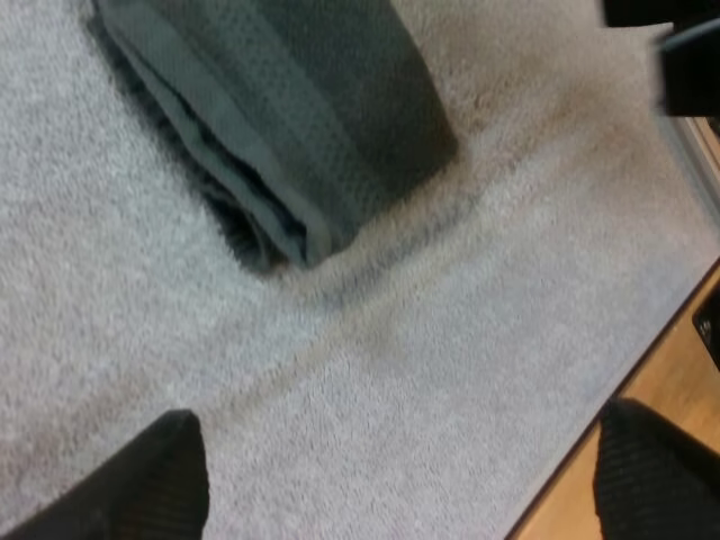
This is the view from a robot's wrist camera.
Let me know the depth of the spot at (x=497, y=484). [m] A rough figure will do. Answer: About 0.36 meters from the camera.
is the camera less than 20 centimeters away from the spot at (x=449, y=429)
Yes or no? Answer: no
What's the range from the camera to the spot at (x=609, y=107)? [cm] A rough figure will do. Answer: Approximately 49 centimeters.
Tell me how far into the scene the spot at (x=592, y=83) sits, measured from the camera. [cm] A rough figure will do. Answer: Maybe 49 centimeters.
